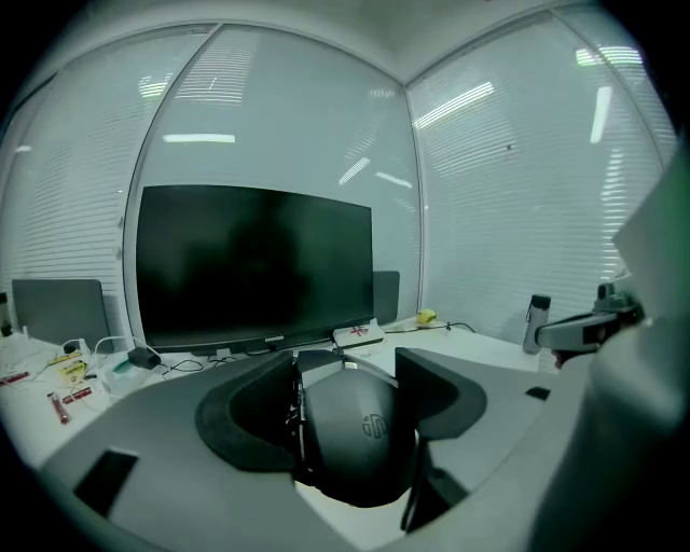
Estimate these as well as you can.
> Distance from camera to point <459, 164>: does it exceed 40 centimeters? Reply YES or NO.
YES
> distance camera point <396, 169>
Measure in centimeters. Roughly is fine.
approx. 74 centimeters
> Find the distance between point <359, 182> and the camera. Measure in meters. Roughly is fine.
approx. 0.64 meters
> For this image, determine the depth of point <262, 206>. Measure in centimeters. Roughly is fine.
approx. 34 centimeters
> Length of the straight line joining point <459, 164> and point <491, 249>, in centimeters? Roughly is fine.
approx. 45 centimeters
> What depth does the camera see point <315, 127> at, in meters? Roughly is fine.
approx. 0.52 meters
